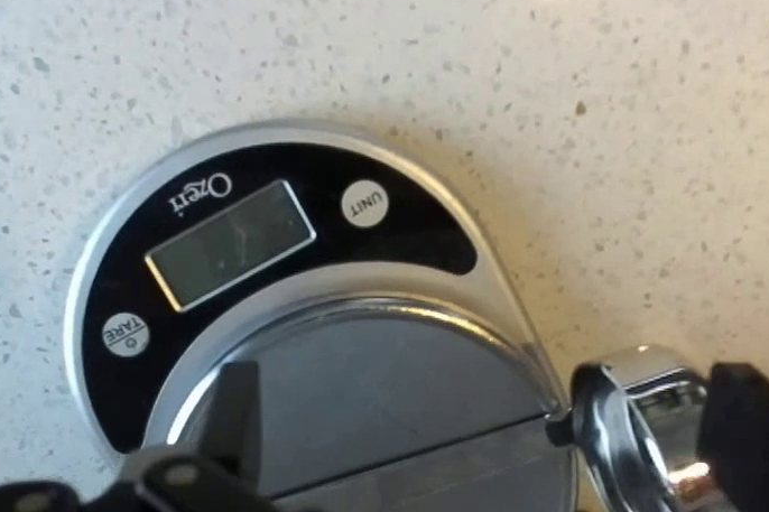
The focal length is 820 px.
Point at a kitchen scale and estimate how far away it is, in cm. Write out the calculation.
Pixel: (289, 253)
Edge pixels: (87, 243), (559, 414)
Apparent size = sqrt((559 - 87)**2 + (414 - 243)**2) = 502 px
True size ~ 16.5 cm
Distance = focal length * true size / apparent size = 820 * 16.5 / 502 = 27.0 cm
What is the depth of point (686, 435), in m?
0.213
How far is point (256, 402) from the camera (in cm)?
14.1
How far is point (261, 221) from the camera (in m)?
0.269
